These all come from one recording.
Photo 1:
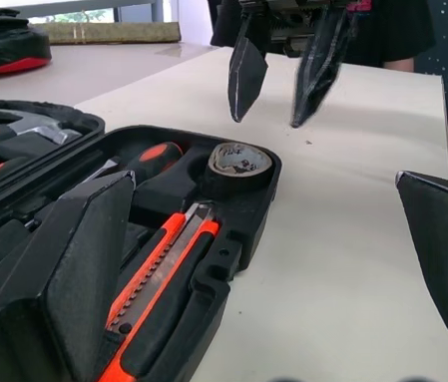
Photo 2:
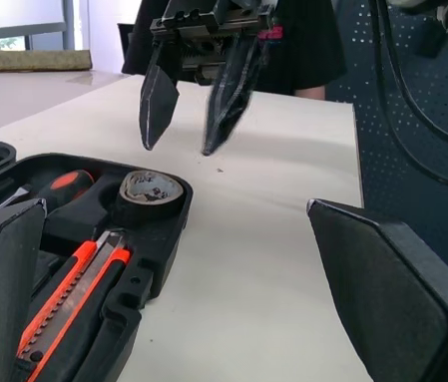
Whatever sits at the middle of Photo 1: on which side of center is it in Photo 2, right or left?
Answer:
left
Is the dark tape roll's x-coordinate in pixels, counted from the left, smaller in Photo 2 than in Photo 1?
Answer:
yes
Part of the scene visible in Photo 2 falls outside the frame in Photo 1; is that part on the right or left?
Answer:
right
